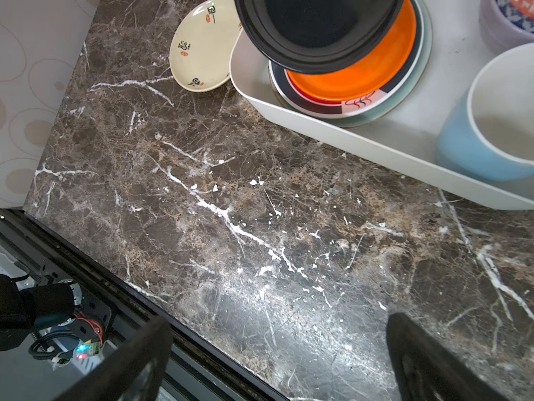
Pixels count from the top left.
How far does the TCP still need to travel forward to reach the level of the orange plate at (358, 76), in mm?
Approximately 228 mm.

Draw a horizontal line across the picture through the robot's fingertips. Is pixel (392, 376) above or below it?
Below.

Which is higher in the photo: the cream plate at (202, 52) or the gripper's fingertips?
The cream plate at (202, 52).

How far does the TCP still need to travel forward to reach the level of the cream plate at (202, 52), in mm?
Approximately 385 mm.

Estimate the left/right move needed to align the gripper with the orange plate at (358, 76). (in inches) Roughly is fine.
Right: 4 in.

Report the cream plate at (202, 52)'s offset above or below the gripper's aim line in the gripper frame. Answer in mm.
Up: 123 mm.

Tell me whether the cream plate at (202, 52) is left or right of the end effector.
Left.

